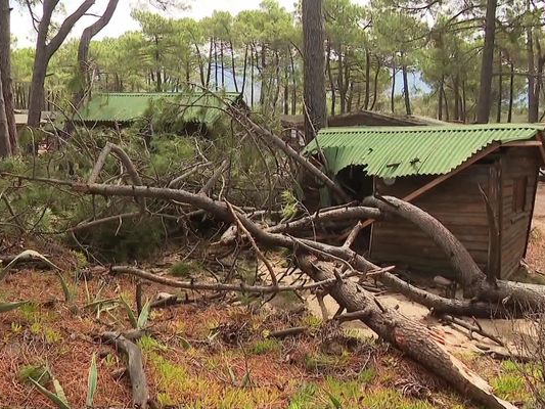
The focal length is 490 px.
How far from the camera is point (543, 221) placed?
14.1 meters

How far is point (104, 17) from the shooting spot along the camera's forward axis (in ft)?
51.1

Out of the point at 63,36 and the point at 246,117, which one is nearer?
the point at 246,117

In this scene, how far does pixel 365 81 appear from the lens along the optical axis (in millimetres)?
36519

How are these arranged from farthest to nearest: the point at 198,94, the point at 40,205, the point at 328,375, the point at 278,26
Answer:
1. the point at 278,26
2. the point at 198,94
3. the point at 40,205
4. the point at 328,375

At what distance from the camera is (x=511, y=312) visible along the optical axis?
5.93 m

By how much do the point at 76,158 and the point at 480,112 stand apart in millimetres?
15865

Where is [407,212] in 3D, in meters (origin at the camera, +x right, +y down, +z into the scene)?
(2.01, 0.11, 7.36)

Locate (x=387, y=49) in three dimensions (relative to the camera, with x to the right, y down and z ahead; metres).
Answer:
(6.35, -8.60, 27.47)

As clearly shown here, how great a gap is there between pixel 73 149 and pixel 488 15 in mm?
16803

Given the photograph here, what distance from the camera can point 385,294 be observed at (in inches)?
273

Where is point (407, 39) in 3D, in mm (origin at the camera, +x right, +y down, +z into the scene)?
(5766, -7055, 21152)

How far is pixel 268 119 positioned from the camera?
8367mm

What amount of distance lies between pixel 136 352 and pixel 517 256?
26.5 feet

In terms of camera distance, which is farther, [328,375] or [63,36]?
[63,36]

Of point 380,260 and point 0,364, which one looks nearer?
point 0,364

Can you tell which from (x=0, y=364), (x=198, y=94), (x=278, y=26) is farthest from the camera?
(x=278, y=26)

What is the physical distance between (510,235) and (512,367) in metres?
5.04

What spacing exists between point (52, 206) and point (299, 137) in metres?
6.06

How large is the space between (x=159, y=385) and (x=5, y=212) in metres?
4.11

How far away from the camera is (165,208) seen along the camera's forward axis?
7153 millimetres

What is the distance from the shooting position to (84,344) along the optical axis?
3656 millimetres

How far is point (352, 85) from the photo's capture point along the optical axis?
39485mm
